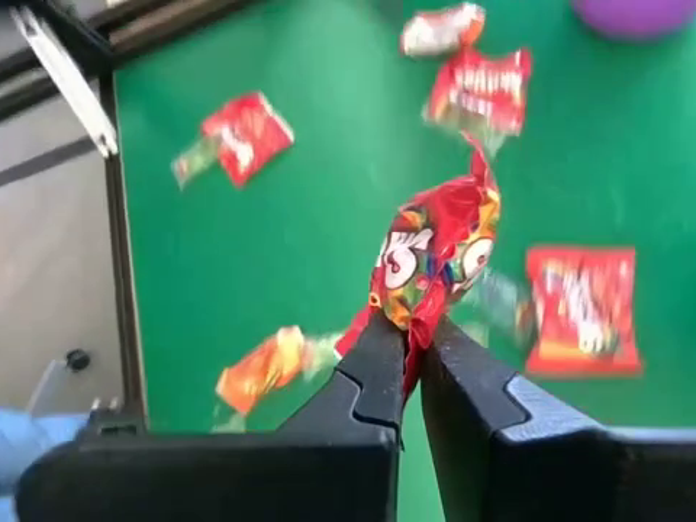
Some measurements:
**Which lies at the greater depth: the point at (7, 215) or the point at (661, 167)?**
point at (7, 215)

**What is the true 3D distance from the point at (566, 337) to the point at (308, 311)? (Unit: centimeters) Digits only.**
21.0

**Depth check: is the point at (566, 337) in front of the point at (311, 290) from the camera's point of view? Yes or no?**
yes

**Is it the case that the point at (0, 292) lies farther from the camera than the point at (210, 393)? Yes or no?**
yes

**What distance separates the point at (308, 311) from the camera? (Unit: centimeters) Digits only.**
41.7

